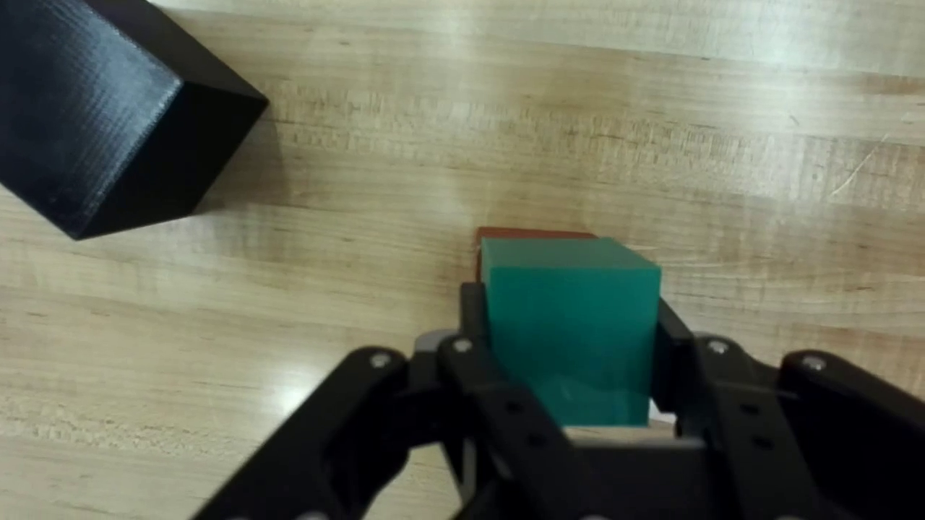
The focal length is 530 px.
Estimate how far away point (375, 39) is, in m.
0.223
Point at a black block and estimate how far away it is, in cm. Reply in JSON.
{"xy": [108, 115], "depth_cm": 16.6}
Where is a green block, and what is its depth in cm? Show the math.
Pixel: (571, 339)
Endpoints: (487, 325), (655, 334)
Size in pixels = √((655 − 487)² + (334 − 325)²) = 168 px
True size ≈ 4.5 cm
Distance from the camera = focal length × true size ÷ size in pixels = 530 × 4.5 ÷ 168 = 14.2 cm
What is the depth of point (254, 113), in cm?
22.5
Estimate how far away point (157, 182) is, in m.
0.194
